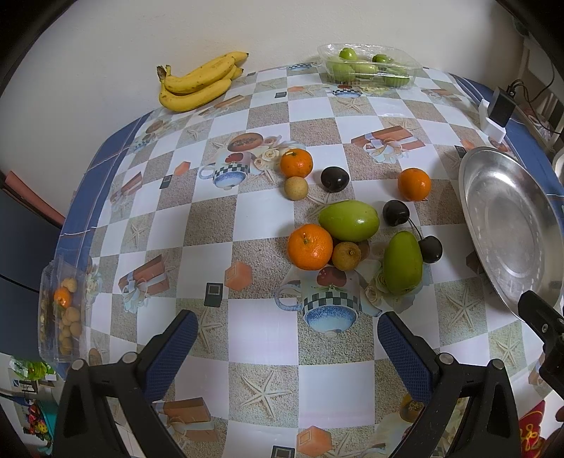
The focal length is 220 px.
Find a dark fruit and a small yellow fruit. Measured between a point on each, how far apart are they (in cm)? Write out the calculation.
Dark fruit: at (335, 178), depth ≈ 20.7 cm
Small yellow fruit: at (296, 188), depth ≈ 21.2 cm
Gap in the image plane ≈ 4.1 cm
Depth gap = 21.2 - 20.7 = 0.5 cm
Distance = √(gap in the image plane² + depth gap²) = √(4.1² + 0.5²) = 4.1 cm
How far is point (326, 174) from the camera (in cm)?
21.1
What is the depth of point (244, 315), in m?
0.194
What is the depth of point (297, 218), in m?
0.222
